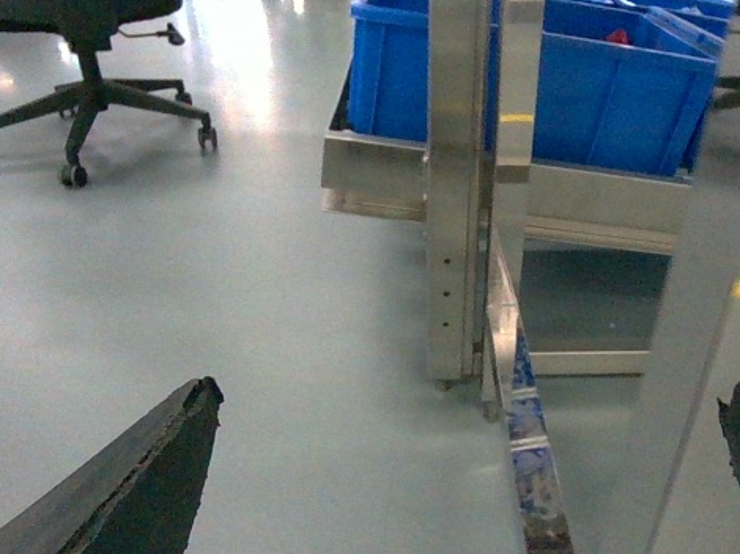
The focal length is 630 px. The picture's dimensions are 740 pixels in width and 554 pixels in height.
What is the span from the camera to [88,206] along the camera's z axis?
147.8 centimetres

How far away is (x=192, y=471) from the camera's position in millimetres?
96

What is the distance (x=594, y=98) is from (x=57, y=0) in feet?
4.061

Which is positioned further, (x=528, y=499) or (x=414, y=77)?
(x=414, y=77)

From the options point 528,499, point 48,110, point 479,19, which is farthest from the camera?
point 48,110

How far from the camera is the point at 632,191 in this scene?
2.588 ft

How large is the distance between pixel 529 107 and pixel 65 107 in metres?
1.555

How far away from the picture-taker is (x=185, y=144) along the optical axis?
181.5 centimetres

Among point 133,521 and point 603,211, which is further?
point 603,211

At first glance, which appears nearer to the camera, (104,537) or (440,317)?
(104,537)

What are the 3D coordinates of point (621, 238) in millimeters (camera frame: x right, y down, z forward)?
(342, -53, 832)

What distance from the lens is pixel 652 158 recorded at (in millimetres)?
815

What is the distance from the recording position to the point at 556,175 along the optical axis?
0.780 metres

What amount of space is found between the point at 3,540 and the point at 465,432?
0.822 meters

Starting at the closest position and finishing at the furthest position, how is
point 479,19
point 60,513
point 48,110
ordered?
point 60,513 → point 479,19 → point 48,110

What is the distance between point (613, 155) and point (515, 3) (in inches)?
12.61

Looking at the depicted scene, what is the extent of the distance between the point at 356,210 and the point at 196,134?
1.197 meters

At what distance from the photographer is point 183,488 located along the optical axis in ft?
0.303

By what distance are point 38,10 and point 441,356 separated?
1.248 meters

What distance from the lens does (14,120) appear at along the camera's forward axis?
1.735 metres

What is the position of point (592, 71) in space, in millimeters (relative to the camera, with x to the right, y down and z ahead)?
(276, -256, 752)

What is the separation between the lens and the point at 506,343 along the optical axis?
27.47 inches

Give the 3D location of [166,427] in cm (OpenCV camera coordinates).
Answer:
(-2.8, 2.1, 8.9)
